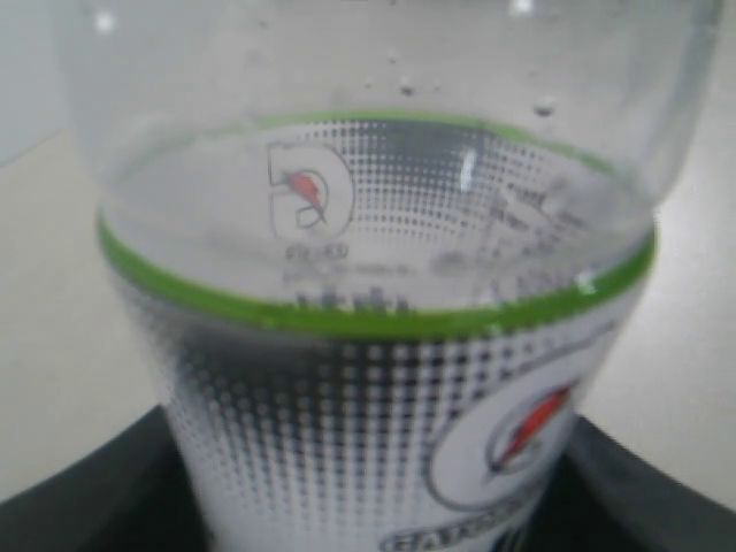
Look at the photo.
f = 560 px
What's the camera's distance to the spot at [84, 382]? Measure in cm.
The camera is 24.3 centimetres from the spot at [84, 382].

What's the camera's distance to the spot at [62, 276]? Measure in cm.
The camera is 30.7 centimetres from the spot at [62, 276].

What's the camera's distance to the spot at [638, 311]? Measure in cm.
The camera is 23.2 centimetres from the spot at [638, 311].

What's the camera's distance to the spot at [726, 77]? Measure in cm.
The camera is 38.6 centimetres from the spot at [726, 77].

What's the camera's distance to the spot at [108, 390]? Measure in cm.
The camera is 23.8 centimetres from the spot at [108, 390].

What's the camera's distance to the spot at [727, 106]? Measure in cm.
The camera is 35.6 centimetres from the spot at [727, 106].

